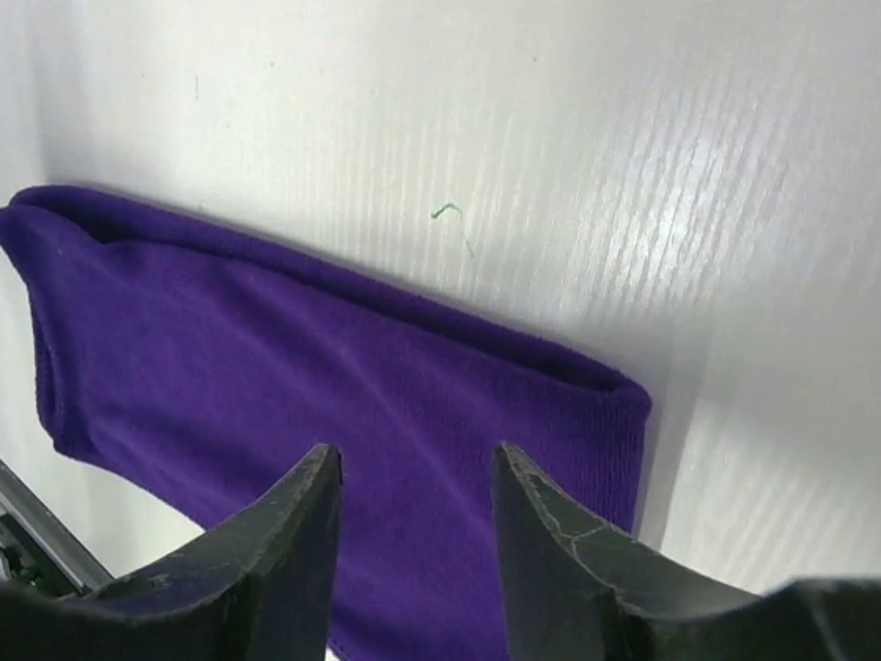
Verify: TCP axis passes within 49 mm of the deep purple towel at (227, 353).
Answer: Nope.
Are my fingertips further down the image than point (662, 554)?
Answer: Nope.
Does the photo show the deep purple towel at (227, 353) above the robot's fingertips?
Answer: Yep.
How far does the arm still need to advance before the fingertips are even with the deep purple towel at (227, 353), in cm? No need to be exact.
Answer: About 10 cm.
